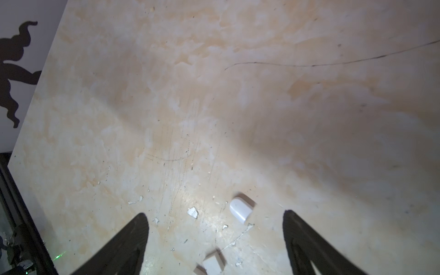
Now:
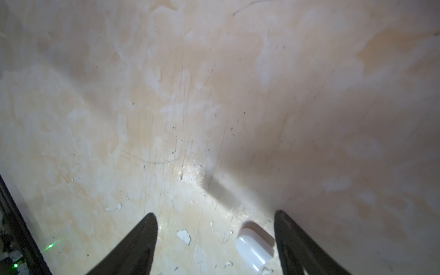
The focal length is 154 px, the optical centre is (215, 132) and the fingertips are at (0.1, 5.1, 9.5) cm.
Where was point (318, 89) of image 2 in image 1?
[271, 108]
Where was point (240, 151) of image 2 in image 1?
[230, 146]
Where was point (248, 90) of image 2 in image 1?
[234, 110]
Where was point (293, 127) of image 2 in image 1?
[260, 129]
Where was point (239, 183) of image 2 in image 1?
[230, 167]
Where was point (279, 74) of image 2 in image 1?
[251, 101]
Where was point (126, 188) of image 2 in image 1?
[148, 183]
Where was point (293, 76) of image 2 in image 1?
[258, 102]
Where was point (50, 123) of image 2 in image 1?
[84, 138]
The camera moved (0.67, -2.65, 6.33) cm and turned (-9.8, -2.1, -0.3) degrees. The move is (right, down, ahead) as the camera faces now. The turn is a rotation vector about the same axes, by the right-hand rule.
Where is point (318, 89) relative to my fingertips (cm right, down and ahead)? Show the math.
Same point in image 1: (271, 108)
Lens distortion: small
Without the rotation = (271, 108) rotated by (9.8, 2.1, 0.3) degrees = (280, 80)
Disparity in x = 280 - 318 = -38 px
Pixels from centre = 280 - 215 = 65 px
Depth = (focal length × move right - pixels from centre × move ahead) / disparity = (154 × 0.67 - 65 × 6.33) / (-38) = (103.18 - 411.45) / (-38) = -308.27 / (-38) = 8.1 cm
Right of the camera = (x - centre x) × depth / focal length = (318 - 215) × 8.1 / 154 = 5.4 cm
Down from the camera = (y - centre y) × depth / focal length = (89 - 132) × 8.1 / 154 = -2.3 cm
Offset = (right, down, depth) - fingertips = (5.4, -2.3, 8.1) - (0.1, 5.1, 9.5) = (5.3, -7.4, -1.4) cm
If I closed now, would that point be between the fingertips? no
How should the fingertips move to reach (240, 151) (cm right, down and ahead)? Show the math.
Same point in image 1: (230, 146)
Lens distortion: small
Without the rotation = (230, 146) rotated by (9.8, 2.1, 0.3) degrees = (236, 120)
Disparity in y = 120 - 151 = -31 px
Pixels from centre = 120 - 132 = -12 px
Depth = (focal length × move down - pixels from centre × move ahead) / disparity = (154 × (-2.65) - (-12) × 6.33) / (-31) = (-408.1 - (-75.96)) / (-31) = -332.14 / (-31) = 10.7 cm
Right of the camera = (x - centre x) × depth / focal length = (240 - 215) × 10.7 / 154 = 1.7 cm
Down from the camera = (y - centre y) × depth / focal length = (151 - 132) × 10.7 / 154 = 1.3 cm
Offset = (right, down, depth) - fingertips = (1.7, 1.3, 10.7) - (0.1, 5.1, 9.5) = (1.6, -3.8, 1.2) cm
If I closed now, would that point be between the fingertips? no
